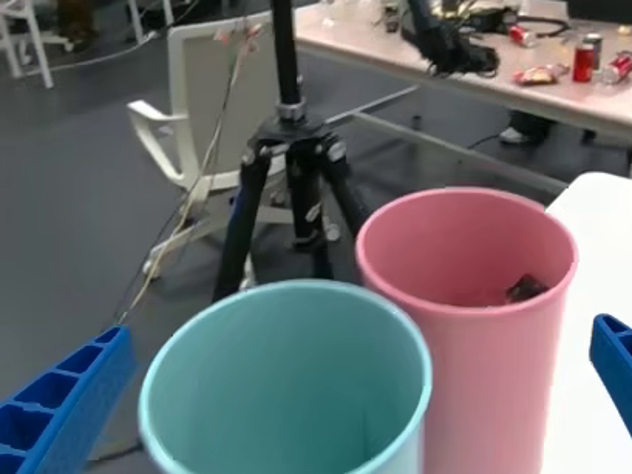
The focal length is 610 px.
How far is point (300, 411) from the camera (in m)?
0.447
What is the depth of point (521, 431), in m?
0.456
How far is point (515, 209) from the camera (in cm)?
50.7
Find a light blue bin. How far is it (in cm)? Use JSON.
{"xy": [292, 453], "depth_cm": 45.9}
